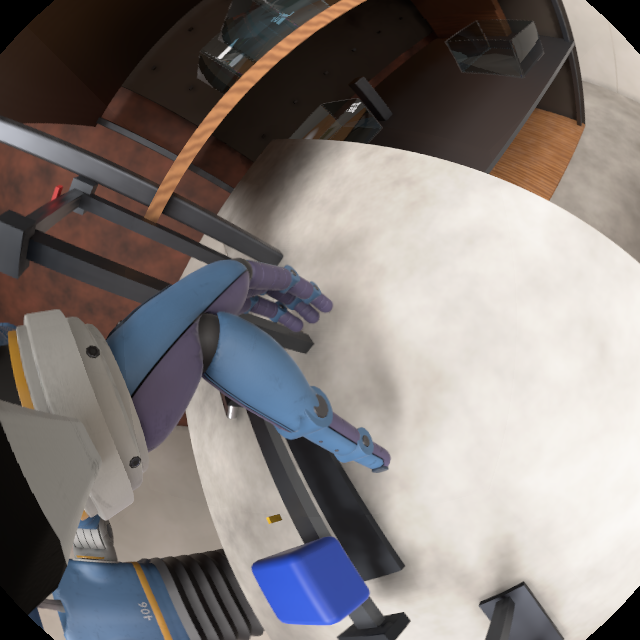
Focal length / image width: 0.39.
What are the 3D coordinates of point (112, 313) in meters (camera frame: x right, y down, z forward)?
(-1.148, -0.036, 1.053)

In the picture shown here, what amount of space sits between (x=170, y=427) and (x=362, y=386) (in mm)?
180

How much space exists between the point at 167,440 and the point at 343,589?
223.8 cm

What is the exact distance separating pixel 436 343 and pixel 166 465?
217.7 cm

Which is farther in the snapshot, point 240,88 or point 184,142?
point 184,142

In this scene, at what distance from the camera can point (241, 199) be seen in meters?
0.622

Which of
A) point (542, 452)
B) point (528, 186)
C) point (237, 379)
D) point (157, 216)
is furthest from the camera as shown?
point (528, 186)

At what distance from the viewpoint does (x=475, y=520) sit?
0.380ft

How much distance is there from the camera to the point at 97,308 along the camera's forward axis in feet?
3.232

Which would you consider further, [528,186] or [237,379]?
[528,186]

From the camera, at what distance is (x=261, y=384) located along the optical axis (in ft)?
0.285

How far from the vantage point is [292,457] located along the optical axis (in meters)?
0.248

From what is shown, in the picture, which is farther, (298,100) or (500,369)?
(298,100)

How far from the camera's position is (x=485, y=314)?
164 mm

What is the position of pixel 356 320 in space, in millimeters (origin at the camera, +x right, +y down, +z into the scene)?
(36, 1, 247)

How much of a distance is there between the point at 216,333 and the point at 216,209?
118.5 centimetres

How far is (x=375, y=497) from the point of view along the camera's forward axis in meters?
0.175

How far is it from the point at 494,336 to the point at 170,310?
0.649 feet

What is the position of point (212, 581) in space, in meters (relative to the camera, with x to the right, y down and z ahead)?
(-0.273, 0.663, 0.340)

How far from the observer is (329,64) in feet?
2.364

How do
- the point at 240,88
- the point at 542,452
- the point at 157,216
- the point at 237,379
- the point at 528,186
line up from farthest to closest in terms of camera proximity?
1. the point at 528,186
2. the point at 157,216
3. the point at 240,88
4. the point at 542,452
5. the point at 237,379

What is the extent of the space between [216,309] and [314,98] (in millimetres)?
1246

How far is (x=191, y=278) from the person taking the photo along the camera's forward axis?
0.093 m
